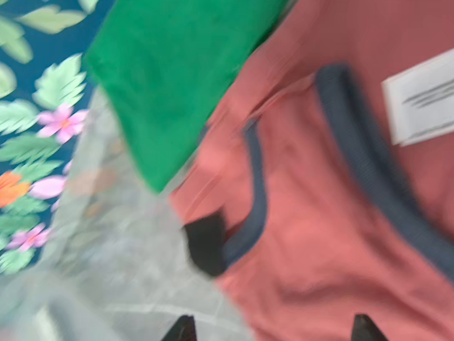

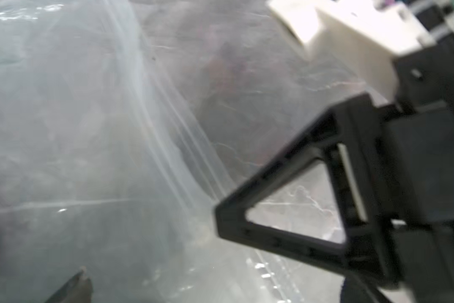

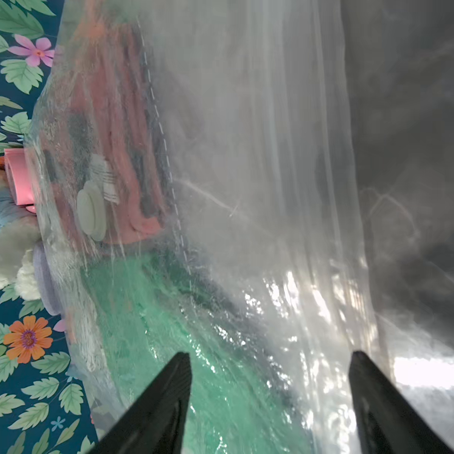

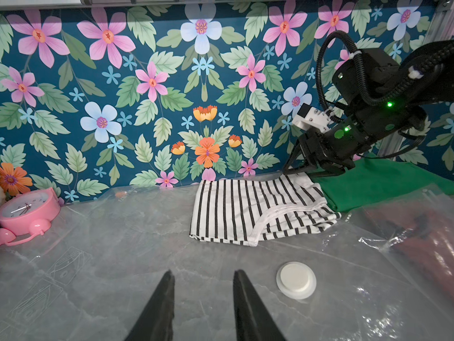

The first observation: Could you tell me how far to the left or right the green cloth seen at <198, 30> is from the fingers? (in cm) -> Something like 5.3 cm to the left.
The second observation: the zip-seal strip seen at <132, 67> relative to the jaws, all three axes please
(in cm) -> 8.1 cm to the left, 1.7 cm up and 18.5 cm forward to get there.
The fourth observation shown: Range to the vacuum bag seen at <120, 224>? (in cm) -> Roughly 40.8 cm from the viewpoint.
